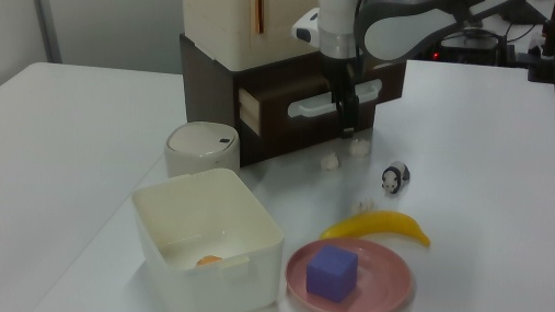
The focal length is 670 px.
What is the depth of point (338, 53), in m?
1.075
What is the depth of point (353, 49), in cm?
106.8
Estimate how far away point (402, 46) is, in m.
0.929
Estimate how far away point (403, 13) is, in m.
0.903
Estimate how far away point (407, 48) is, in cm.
93.2
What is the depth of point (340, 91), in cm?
114.7
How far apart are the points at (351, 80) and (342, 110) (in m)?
0.060
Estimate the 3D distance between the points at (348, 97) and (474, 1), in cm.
28.9
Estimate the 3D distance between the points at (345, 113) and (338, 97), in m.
0.042
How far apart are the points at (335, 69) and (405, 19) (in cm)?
21.4
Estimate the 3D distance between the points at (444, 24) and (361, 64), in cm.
22.0
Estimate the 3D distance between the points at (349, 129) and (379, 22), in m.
0.287
